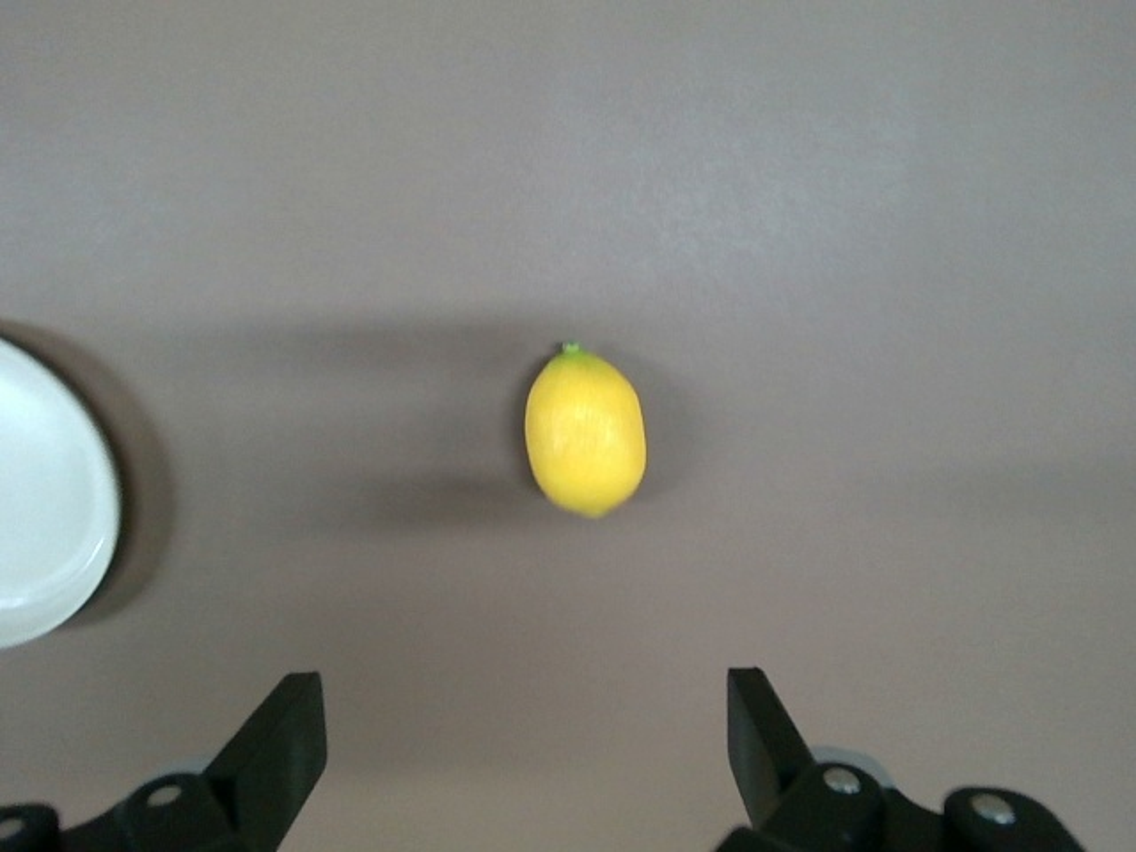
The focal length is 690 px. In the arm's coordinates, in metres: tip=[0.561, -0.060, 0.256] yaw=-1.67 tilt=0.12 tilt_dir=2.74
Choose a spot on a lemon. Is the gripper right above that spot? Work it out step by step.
Lemon: pixel (586, 439)
Going straight down, the gripper lands at: (561, 457)
Error right in the picture ≈ 0.013 m
Error up in the picture ≈ 0.009 m
Picture right, in the arm's axes = (cos(yaw), sin(yaw)) = (cos(-1.67), sin(-1.67)) = (-0.099, -0.995)
Picture up, in the arm's axes = (-sin(yaw), cos(yaw)) = (0.995, -0.099)
Move = error right × picture right + error up × picture up = 0.013 × (-0.099, -0.995) + 0.009 × (0.995, -0.099) = (0.008, -0.014) m
Target = tip + move = (0.561, -0.060) + (0.008, -0.014) = (0.569, -0.074) m
Distance to move = √(0.008² + (-0.014)²) = 0.016 m
Lined up (within 0.02 m)? 0.016 < 0.02, so yes
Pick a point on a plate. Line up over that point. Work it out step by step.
Plate: pixel (61, 497)
Going straight down, the gripper lands at: (561, 457)
Error right in the picture ≈ -0.305 m
Error up in the picture ≈ -0.035 m
Picture right, in the arm's axes = (cos(yaw), sin(yaw)) = (cos(-1.67), sin(-1.67)) = (-0.099, -0.995)
Picture up, in the arm's axes = (-sin(yaw), cos(yaw)) = (0.995, -0.099)
Move = error right × picture right + error up × picture up = -0.305 × (-0.099, -0.995) + (-0.035) × (0.995, -0.099) = (-0.005, 0.307) m
Target = tip + move = (0.561, -0.060) + (-0.005, 0.307) = (0.556, 0.247) m
Distance to move = √((-0.005)² + 0.307²) = 0.307 m
Lined up before moving (within 0.02 m)? 0.307 ≥ 0.02, so no
